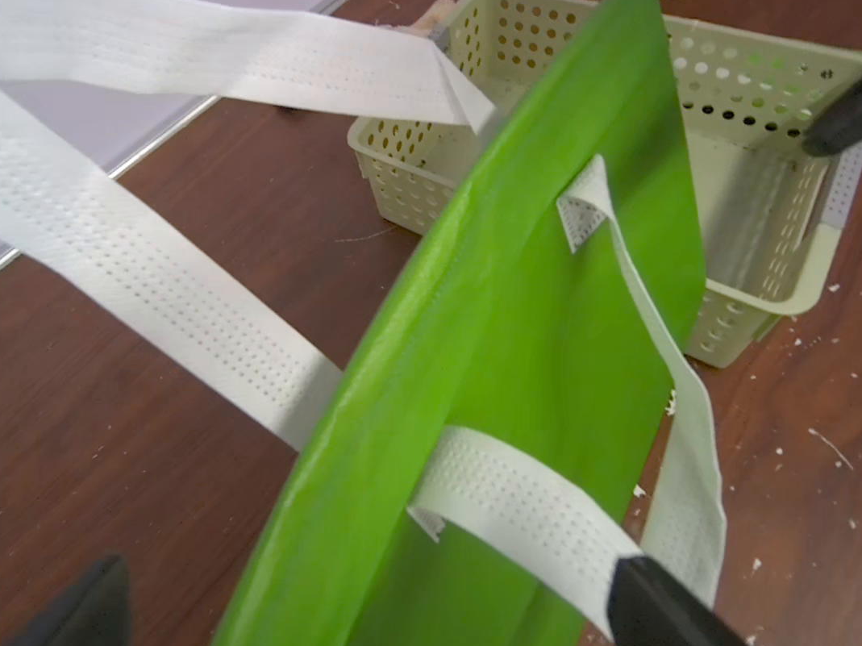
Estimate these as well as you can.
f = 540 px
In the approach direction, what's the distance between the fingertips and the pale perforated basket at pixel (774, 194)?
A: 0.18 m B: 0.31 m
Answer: B
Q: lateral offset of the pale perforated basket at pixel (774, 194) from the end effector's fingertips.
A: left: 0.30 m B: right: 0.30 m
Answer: B
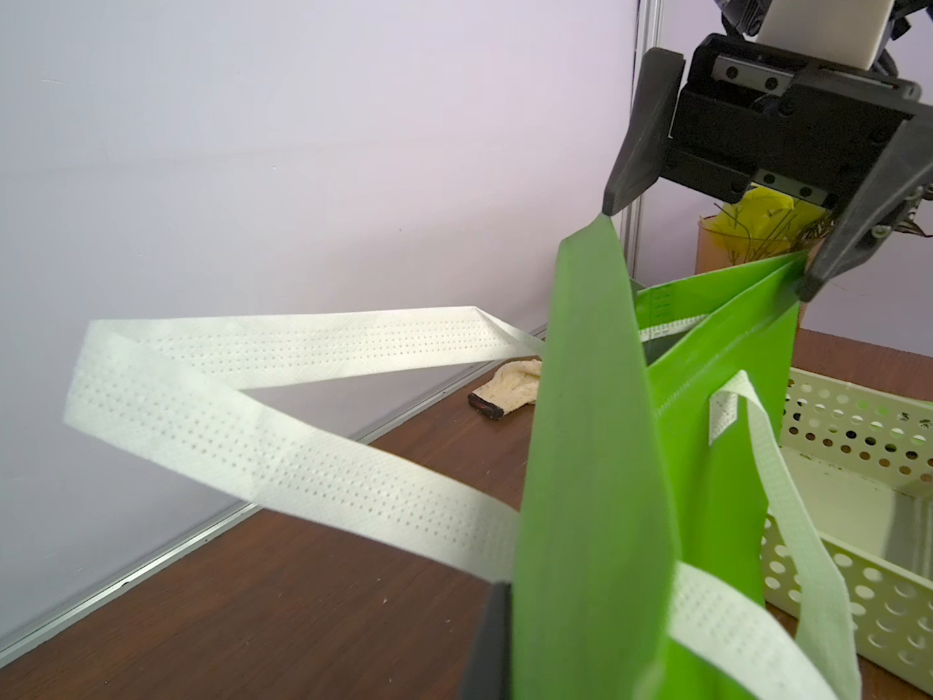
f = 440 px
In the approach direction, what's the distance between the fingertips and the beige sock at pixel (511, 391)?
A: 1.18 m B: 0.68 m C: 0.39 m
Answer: C
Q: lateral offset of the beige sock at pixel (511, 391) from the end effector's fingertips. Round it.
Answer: Right: 0.01 m
